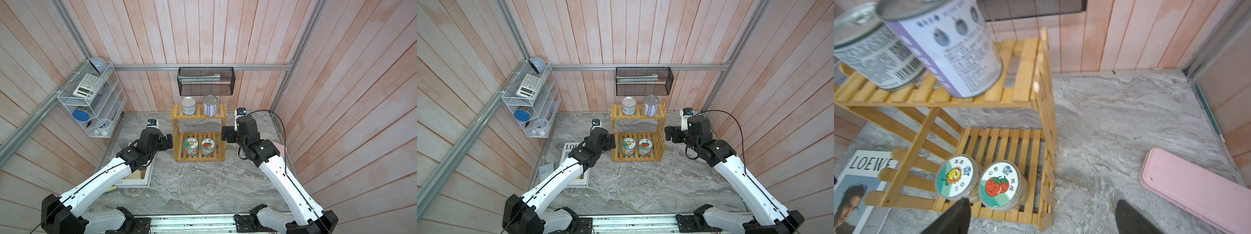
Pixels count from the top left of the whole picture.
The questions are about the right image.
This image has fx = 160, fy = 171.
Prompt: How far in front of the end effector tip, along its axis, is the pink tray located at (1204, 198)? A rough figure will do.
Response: Something like 6 inches.

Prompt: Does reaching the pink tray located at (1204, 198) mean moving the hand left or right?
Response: Right for the pink tray located at (1204, 198).

